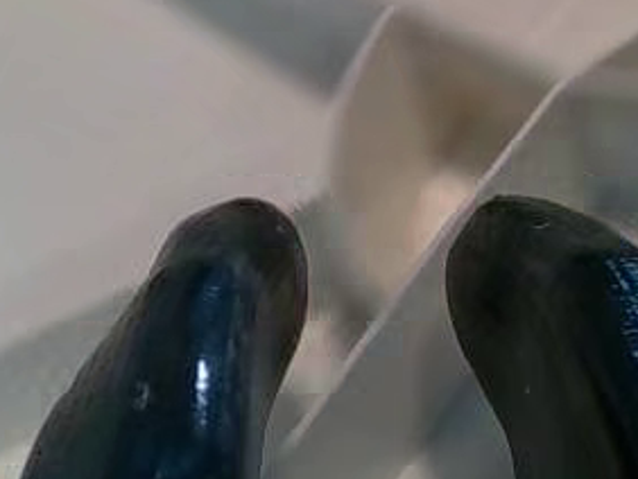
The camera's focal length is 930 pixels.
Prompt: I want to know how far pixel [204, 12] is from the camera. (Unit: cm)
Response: 15.9 cm

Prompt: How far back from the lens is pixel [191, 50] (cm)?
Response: 15.8 cm

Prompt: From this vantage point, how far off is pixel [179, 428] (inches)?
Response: 2.6 in

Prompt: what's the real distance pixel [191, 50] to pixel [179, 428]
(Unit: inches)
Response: 4.1 in

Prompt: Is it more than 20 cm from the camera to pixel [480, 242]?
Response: no

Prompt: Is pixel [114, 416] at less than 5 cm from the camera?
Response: no

